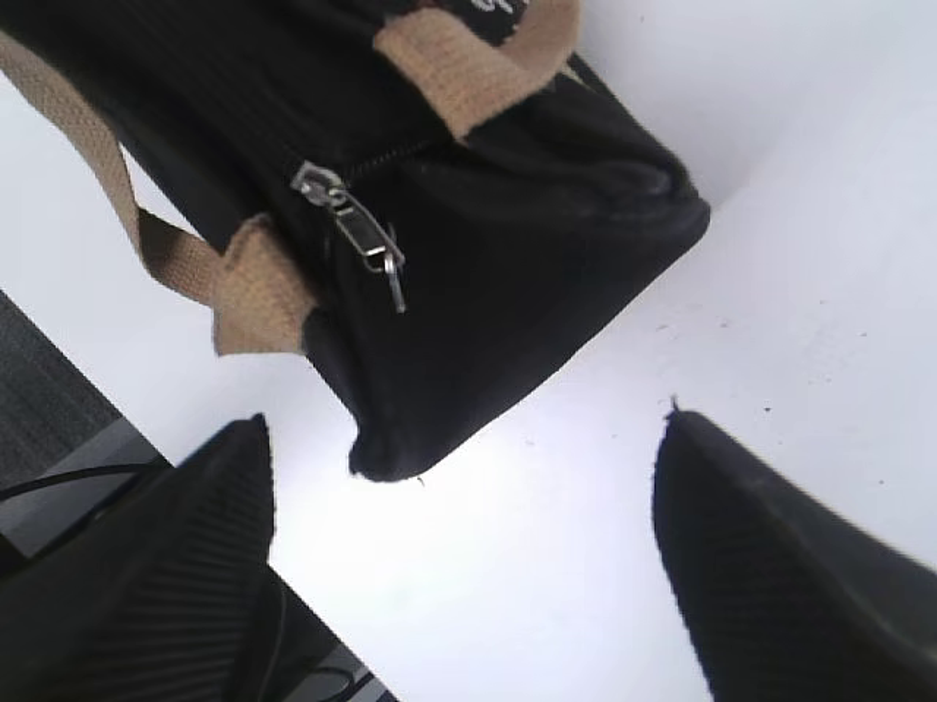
Q1. Gripper pointing at the bag at column 372, row 160 with under 30 millimeters of offset from its axis? Write 1 for yes and 0 for no.
A1. 0

Q2. Distance the end effector must still advance to come level with the bag at column 372, row 160, in mm? Use a full sentence.
A2. Projected onto the approach axis, the distance from the fingertips to the bag at column 372, row 160 comes to 76 millimeters.

